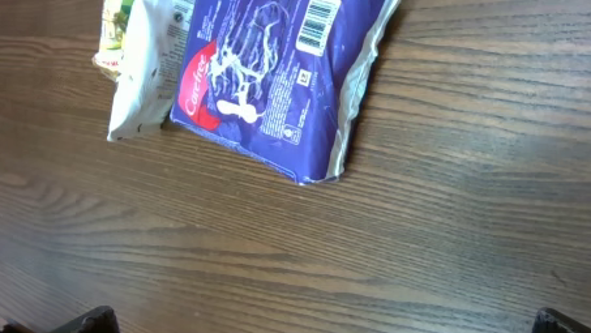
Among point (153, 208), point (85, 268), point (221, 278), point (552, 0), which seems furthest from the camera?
point (85, 268)

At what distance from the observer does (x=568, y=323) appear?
78mm

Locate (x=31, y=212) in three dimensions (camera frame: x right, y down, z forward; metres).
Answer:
(-0.313, 0.055, 0.521)

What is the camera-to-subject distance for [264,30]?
25.7 centimetres

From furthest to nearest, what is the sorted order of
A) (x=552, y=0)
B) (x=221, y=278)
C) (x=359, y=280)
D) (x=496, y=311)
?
(x=221, y=278) > (x=359, y=280) > (x=496, y=311) > (x=552, y=0)

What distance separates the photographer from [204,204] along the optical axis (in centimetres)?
37.5

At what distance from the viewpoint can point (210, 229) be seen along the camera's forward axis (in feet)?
1.23

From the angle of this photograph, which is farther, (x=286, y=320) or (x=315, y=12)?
(x=286, y=320)

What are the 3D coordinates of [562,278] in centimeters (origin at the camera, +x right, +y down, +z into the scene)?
(15.6, 6.5, 23.4)

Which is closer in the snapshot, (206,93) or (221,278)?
(206,93)

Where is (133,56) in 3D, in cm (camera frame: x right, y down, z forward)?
(-11.9, -8.1, 32.3)

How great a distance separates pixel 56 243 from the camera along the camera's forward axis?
500 millimetres

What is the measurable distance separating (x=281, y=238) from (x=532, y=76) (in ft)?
0.69

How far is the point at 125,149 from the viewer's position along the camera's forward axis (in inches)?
16.64

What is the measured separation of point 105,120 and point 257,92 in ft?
0.78

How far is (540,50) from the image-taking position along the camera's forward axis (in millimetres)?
231

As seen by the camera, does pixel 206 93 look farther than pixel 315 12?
Yes

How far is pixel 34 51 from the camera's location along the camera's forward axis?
48.6cm

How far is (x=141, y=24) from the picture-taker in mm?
320

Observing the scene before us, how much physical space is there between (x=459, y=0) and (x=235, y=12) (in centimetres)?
13.8

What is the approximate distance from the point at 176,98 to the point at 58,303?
13.96 inches

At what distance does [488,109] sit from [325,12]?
112 millimetres

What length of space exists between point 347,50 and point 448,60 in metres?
0.07
